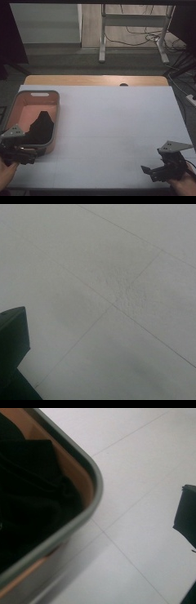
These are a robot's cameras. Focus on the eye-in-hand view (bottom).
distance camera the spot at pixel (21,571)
Approximately 9.3 centimetres

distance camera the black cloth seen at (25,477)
Approximately 11.9 centimetres

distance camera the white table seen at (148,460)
Approximately 28.6 centimetres

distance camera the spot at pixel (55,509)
Approximately 12.2 centimetres

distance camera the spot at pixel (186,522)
Approximately 8.7 centimetres

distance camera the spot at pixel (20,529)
Approximately 12.3 centimetres

